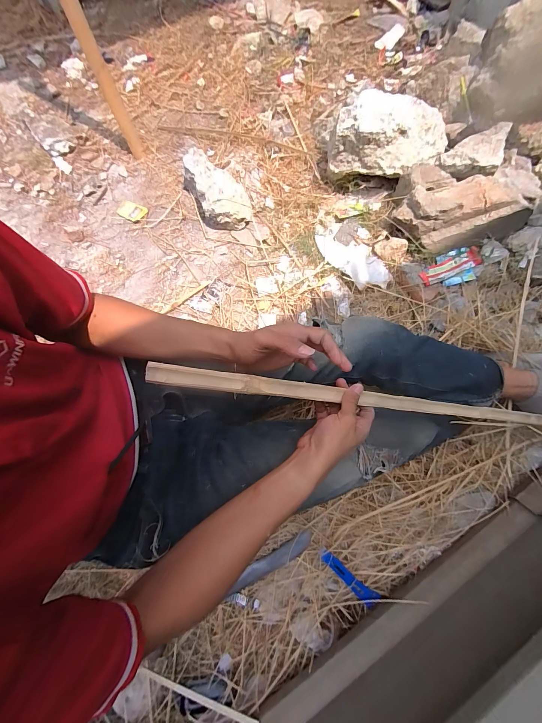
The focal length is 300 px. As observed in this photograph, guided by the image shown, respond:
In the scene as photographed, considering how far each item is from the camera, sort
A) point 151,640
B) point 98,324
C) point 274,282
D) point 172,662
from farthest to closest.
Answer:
point 274,282, point 172,662, point 98,324, point 151,640

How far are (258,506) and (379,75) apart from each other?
63.69 inches

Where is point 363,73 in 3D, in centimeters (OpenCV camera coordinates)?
(37.4, -117.1, 120.0)

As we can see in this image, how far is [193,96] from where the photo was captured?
119.2 cm

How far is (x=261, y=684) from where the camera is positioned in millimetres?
592

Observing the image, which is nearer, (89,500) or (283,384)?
(89,500)

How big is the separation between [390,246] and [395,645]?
0.973 meters

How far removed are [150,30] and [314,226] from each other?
124.4 cm

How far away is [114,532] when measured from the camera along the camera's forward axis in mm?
428

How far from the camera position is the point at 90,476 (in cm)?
31.2

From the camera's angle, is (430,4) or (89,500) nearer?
(89,500)

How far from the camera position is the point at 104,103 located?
114.9 cm

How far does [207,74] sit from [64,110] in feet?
1.961

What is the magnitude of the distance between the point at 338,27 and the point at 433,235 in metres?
1.206

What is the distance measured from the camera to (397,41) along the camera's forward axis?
1.235 metres

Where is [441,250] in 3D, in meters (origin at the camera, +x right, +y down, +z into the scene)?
(0.515, -0.335, 0.893)

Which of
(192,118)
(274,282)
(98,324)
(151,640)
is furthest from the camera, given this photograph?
(192,118)

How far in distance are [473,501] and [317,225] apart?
910 millimetres

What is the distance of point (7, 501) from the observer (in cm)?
24.4

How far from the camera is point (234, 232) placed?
3.380ft

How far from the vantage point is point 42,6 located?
1.284 meters

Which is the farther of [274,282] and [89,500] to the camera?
[274,282]

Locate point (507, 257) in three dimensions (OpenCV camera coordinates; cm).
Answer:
(69.9, -30.7, 87.2)
